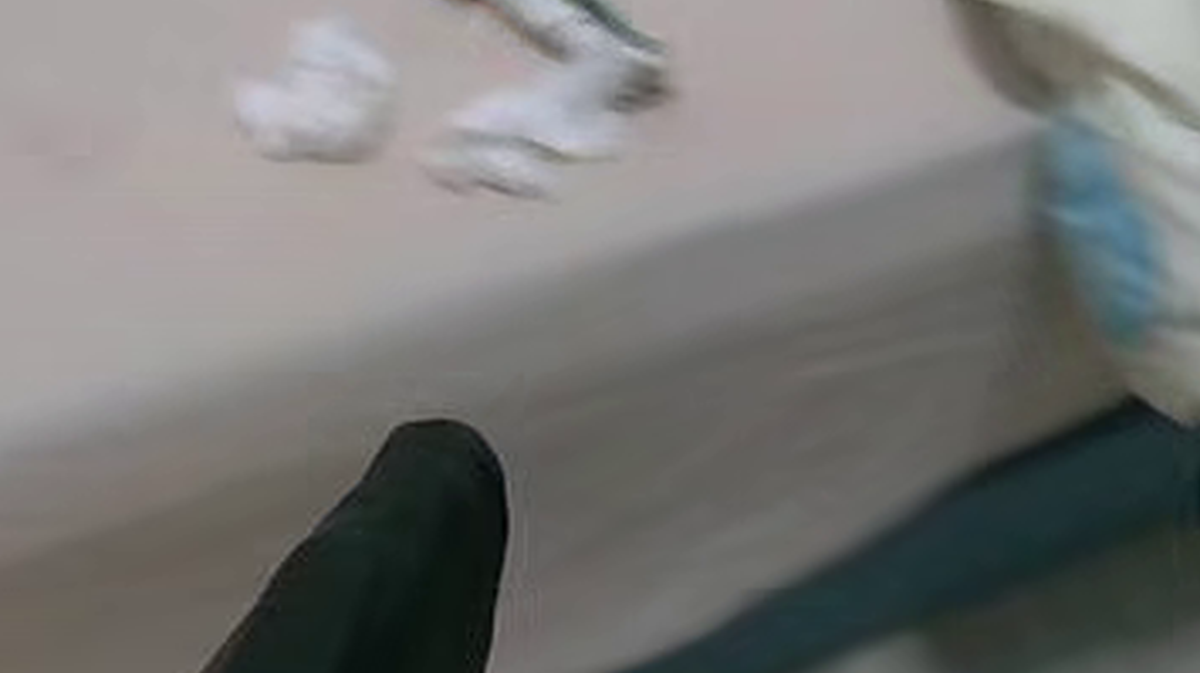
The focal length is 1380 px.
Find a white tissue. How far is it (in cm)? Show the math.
Position in the image: (322, 106)
Opposite edges: (262, 154), (379, 51)
Size in the image = √((379 − 262)² + (154 − 51)²) = 156 px
True size ≈ 6.3 cm
Distance from the camera = focal length × true size / size in the image = 1380 × 6.3 / 156 = 55.7 cm
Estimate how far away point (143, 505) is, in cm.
51.3
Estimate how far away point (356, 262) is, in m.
0.503
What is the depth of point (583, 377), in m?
0.545
